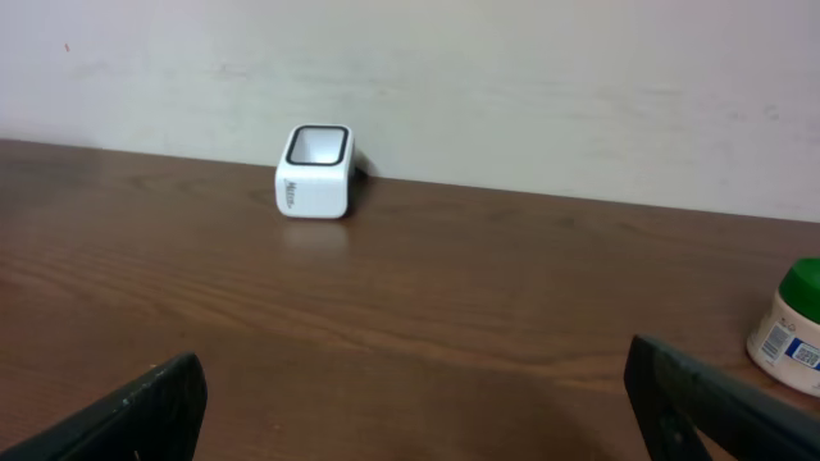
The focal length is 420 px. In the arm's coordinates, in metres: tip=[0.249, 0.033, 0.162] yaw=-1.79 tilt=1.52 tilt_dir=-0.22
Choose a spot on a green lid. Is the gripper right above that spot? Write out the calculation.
Green lid: pixel (801, 281)
Going straight down, the gripper lands: below the picture
Error right in the picture: about 0.281 m
Error up in the picture: about 0.177 m
Picture right, in the arm's axes = (cos(yaw), sin(yaw)) = (cos(-1.79), sin(-1.79)) = (-0.217, -0.976)
Picture up, in the arm's axes = (-sin(yaw), cos(yaw)) = (0.976, -0.217)
Move = error right * picture right + error up * picture up = 0.281 * (-0.217, -0.976) + 0.177 * (0.976, -0.217) = (0.112, -0.313) m
Goal = tip + move = (0.249, 0.033) + (0.112, -0.313) = (0.361, -0.280) m
Length of the move = sqrt(0.112^2 + (-0.313)^2) = 0.332 m
Lined up (within 0.02 m)? 0.332 >= 0.02, so no
